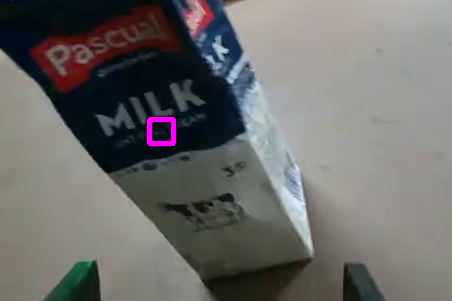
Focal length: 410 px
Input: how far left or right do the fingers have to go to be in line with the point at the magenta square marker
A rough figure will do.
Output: About 3 cm left.
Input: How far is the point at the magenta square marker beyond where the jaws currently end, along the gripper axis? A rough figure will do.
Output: Close to 2 cm.
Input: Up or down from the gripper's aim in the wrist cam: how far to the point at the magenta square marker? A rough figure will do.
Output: About 5 cm up.
